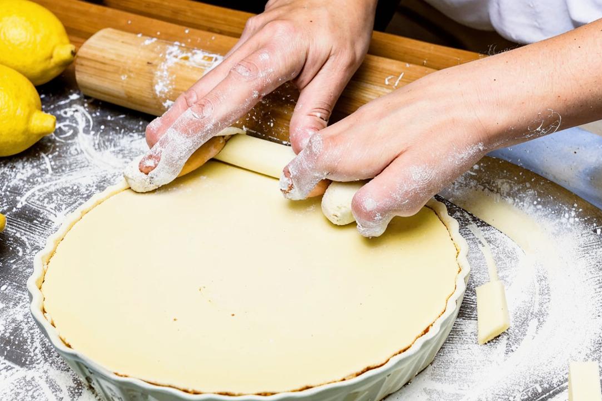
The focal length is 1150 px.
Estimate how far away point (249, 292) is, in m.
0.719
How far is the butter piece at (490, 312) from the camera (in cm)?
73.8
